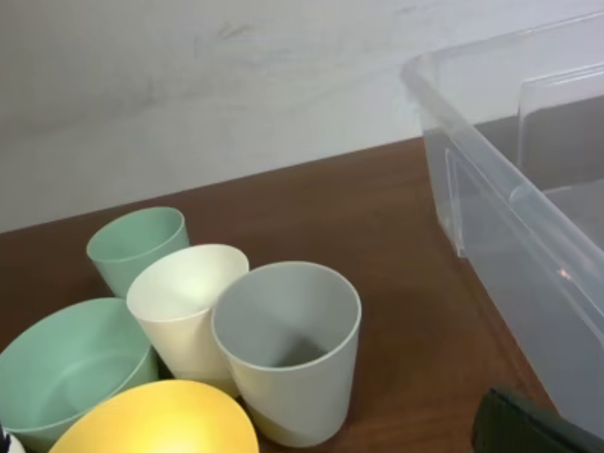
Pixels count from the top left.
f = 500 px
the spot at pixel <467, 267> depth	38.7 cm.
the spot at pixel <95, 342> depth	36.4 cm.
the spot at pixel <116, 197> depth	63.2 cm.
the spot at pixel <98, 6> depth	52.5 cm.
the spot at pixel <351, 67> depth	57.5 cm.
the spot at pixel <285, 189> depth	57.0 cm.
